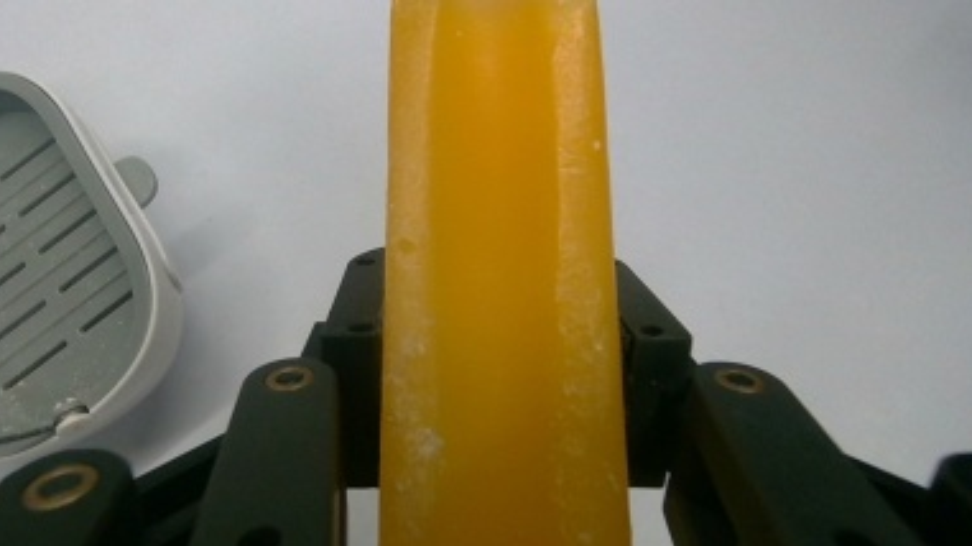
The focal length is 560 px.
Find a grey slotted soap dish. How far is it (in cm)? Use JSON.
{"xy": [42, 289], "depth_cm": 18.3}
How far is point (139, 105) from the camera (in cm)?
24.6
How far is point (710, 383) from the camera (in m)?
0.07
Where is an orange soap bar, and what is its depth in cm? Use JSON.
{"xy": [503, 447], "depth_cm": 7.1}
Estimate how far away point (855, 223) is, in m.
0.26
